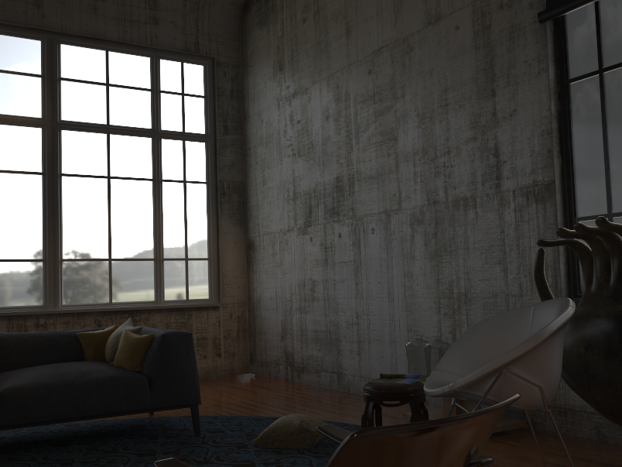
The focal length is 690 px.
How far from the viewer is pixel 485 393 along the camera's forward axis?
337 centimetres

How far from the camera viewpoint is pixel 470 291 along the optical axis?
5835mm

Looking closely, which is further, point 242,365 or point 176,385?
point 242,365

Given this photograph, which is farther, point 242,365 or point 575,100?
point 242,365

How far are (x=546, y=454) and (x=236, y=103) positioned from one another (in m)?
6.62

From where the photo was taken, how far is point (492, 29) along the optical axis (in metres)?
5.67

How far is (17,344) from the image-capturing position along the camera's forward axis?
5.57m

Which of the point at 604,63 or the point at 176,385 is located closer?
the point at 604,63

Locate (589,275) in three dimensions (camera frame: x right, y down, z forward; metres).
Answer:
(1.79, 0.27, 4.40)

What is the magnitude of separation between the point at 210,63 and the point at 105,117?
1.68 m

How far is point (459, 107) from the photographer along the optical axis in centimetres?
599

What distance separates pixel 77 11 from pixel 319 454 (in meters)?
6.50

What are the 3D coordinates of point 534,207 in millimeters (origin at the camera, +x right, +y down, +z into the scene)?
(1722, -196, 5269)

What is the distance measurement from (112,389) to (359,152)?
141 inches

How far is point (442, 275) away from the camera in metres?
6.13

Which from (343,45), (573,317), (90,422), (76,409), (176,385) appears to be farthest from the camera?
(343,45)

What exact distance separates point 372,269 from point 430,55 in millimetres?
2177

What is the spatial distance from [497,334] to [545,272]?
4.59 feet

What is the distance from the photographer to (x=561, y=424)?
503 centimetres

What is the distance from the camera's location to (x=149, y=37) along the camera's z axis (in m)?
9.02

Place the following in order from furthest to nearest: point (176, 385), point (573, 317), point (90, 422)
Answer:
point (90, 422), point (176, 385), point (573, 317)

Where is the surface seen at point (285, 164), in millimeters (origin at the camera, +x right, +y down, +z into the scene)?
(-314, -859, 8576)

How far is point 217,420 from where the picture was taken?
19.7 feet
